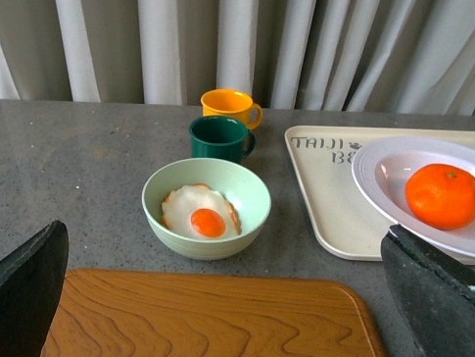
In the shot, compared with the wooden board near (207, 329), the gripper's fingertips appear higher.
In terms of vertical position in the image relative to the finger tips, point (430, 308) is further down.
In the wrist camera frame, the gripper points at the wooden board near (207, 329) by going down.
